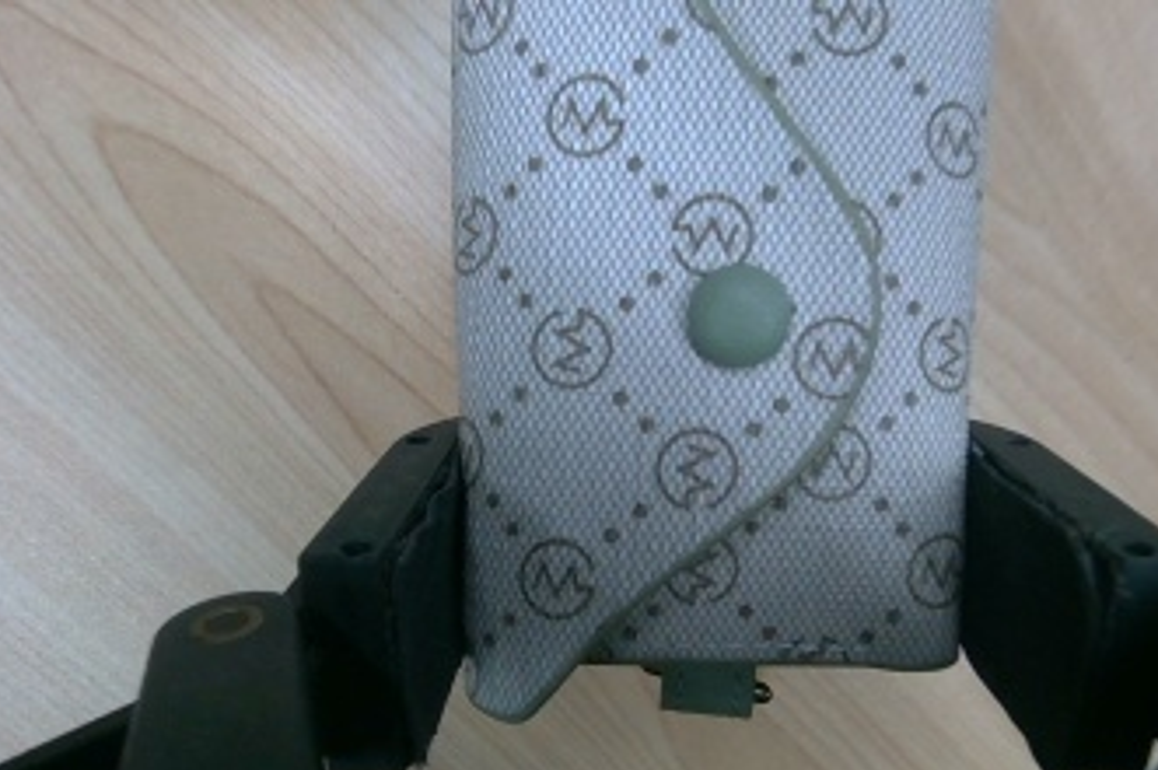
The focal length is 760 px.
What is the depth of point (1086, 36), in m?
0.167
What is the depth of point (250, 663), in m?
0.060
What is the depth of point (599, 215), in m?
0.077
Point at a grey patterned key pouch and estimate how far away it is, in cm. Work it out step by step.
Pixel: (718, 148)
Edge pixels: (463, 360), (967, 360)
Size in pixels = 967 - 463 = 504 px
Physical size ~ 5.4 cm
Depth = focal length * physical size / size in pixels = 760 * 5.4 / 504 = 8.1 cm
